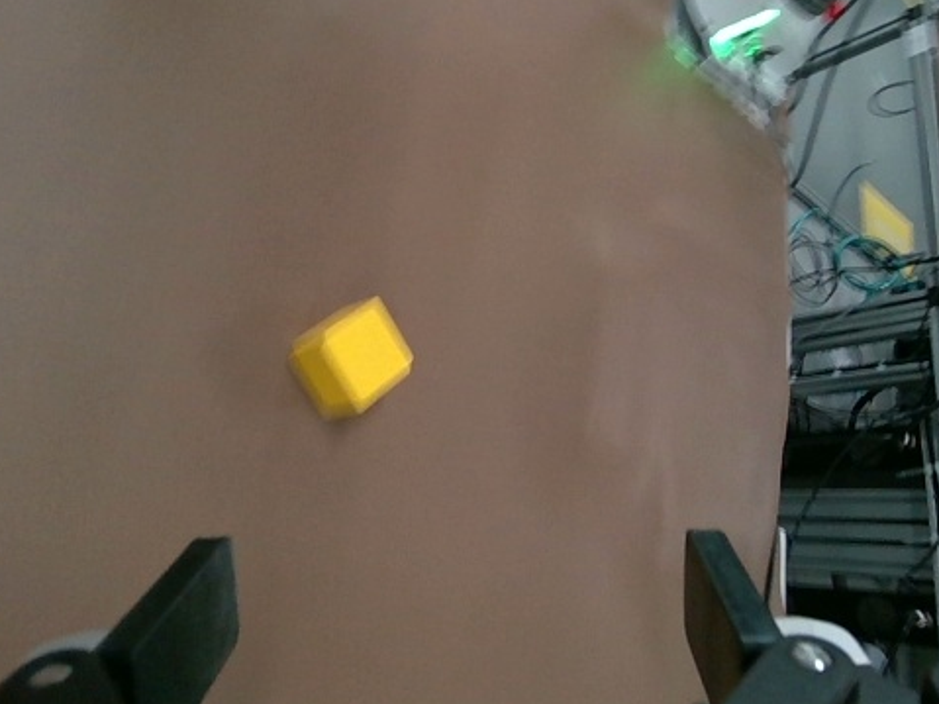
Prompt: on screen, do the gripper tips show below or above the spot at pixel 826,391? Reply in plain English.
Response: The gripper tips appear below the spot at pixel 826,391 in the photo.

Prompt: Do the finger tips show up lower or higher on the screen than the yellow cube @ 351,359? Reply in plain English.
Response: The finger tips are lower in the picture.

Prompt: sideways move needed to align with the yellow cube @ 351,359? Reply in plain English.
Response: Measured left/right from the fingertips, the yellow cube @ 351,359 sits 9 centimetres left.

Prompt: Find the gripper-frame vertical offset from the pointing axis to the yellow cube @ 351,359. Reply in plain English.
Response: For the arm to point straight at the yellow cube @ 351,359, its up/down shift in the end effector's frame is 3 centimetres down.

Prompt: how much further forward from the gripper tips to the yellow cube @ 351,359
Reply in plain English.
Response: Only counting the approach direction, the yellow cube @ 351,359 is forward of the fingertip plane by 32 centimetres.

